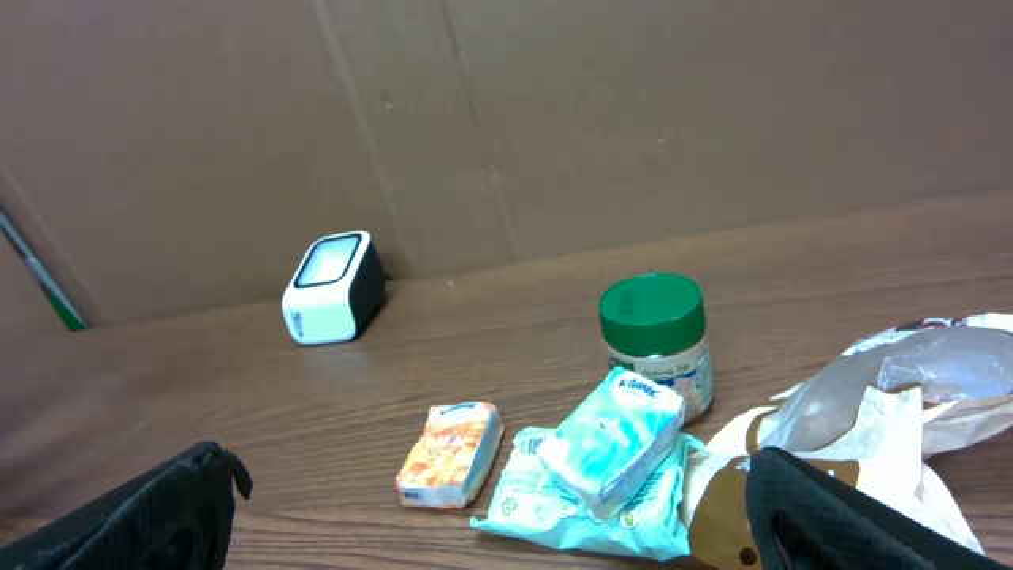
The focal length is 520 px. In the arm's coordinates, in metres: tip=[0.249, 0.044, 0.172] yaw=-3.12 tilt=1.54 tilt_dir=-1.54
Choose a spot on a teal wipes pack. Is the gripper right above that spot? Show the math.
Teal wipes pack: pixel (540, 515)
Where the gripper would land: below the picture
Offset right in the picture ≈ -0.021 m
Offset up in the picture ≈ 0.125 m
Picture right, in the arm's axes = (cos(yaw), sin(yaw)) = (cos(-3.12), sin(-3.12)) = (-1.000, -0.022)
Picture up, in the arm's axes = (-sin(yaw), cos(yaw)) = (0.022, -1.000)
Move = offset right · picture right + offset up · picture up = -0.021 · (-1.000, -0.022) + 0.125 · (0.022, -1.000) = (0.024, -0.125) m
New position = tip + move = (0.249, 0.044) + (0.024, -0.125) = (0.273, -0.081) m
Length of the move = √(0.024² + (-0.125)²) = 0.127 m
Lined up (within 0.02 m)? 0.127 ≥ 0.02, so no
